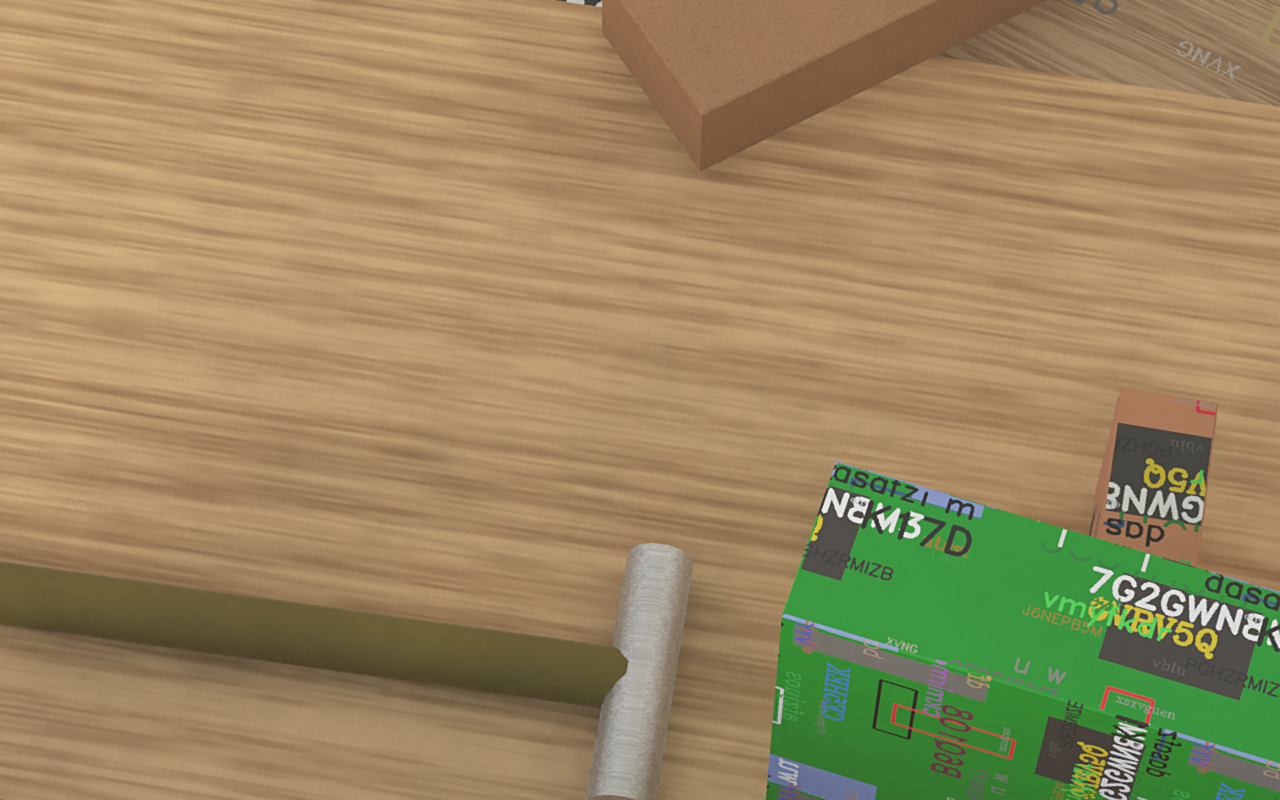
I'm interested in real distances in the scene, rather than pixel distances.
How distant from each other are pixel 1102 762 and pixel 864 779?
0.100 m

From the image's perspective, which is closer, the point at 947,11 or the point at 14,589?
the point at 14,589

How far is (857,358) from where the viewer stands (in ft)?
5.027

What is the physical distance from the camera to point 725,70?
5.080 ft

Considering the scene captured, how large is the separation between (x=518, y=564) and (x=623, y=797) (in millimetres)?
124

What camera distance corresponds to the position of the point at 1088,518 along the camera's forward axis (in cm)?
149.6

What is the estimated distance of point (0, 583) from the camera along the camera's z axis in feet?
4.759

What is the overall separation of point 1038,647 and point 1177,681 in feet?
0.143

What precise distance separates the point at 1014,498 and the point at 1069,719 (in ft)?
1.248

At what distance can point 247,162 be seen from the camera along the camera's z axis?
157.9 cm

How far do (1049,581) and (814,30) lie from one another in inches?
18.82

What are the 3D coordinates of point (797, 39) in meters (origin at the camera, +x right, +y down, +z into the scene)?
(0.067, -0.154, 1.556)

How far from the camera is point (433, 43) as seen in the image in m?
1.609

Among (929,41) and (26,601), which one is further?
(929,41)

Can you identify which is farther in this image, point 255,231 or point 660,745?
point 255,231

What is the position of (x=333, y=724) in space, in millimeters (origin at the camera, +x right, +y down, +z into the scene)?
(-122, 129, 1449)

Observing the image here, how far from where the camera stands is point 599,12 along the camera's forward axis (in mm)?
1618

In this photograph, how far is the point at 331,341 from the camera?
153.5 centimetres

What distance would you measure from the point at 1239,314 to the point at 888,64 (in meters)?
0.188

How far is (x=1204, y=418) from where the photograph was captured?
4.650ft

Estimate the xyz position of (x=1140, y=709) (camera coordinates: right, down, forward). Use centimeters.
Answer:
(15.3, 9.4, 111.3)
